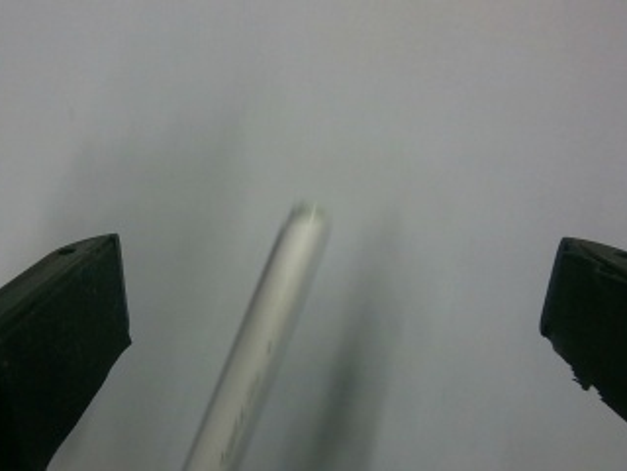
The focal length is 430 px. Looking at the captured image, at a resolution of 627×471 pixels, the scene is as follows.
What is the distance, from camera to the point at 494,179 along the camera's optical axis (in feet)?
0.571

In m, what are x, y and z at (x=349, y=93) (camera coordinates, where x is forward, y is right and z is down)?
(0.179, 0.015, -0.059)

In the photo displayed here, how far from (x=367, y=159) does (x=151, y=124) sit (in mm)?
89

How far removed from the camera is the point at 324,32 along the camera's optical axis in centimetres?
18.5

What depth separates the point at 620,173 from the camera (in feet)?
0.585

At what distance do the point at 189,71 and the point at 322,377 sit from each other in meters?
0.134

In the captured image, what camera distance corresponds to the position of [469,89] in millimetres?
183

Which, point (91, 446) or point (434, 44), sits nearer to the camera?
point (91, 446)

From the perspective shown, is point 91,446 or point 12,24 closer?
point 91,446

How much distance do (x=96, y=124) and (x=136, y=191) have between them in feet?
0.111

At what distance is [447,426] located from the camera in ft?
0.499

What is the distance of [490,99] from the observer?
0.598 feet

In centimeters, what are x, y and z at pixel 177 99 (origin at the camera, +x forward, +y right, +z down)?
(17.3, -5.6, -5.6)

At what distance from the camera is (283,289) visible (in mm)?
159

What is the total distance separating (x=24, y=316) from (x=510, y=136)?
179 millimetres

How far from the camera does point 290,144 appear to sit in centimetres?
17.2

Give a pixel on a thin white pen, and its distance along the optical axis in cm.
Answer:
(263, 340), 15.4 cm
